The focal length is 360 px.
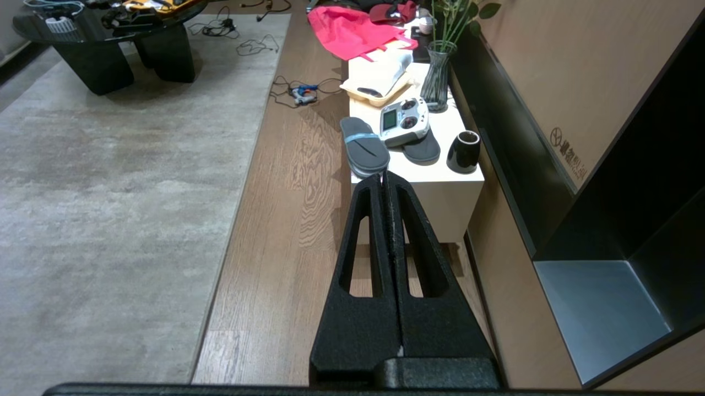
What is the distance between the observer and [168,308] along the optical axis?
3.797ft

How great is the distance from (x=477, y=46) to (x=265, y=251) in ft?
3.455

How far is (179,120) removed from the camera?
186.4cm

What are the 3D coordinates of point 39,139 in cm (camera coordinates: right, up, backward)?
(-155.3, 26.7, -174.7)

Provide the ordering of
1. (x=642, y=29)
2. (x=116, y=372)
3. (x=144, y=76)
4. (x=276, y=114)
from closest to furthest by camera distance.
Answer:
(x=642, y=29)
(x=116, y=372)
(x=276, y=114)
(x=144, y=76)

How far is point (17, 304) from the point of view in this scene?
1.163 m

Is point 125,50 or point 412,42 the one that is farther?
point 125,50

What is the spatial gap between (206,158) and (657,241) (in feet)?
5.395

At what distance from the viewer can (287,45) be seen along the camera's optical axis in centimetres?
248.4

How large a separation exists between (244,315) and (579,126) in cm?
106.2

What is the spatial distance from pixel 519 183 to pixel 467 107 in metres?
0.444

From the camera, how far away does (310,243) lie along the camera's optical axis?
4.416 ft

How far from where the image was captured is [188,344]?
1.078 meters

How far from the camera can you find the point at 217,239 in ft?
4.434

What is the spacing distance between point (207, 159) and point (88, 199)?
0.500m

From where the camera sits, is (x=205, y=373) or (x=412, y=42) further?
(x=412, y=42)

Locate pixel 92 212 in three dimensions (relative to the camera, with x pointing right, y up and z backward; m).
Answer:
(-1.066, -0.072, -1.437)

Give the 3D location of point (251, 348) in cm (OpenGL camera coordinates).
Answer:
(-31.1, -46.9, -107.5)

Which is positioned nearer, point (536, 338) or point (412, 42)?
point (536, 338)

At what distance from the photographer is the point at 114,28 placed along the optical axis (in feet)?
5.458

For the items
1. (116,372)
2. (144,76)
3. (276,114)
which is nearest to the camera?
(116,372)

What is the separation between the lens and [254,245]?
1.337m

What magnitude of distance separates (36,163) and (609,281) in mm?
2233
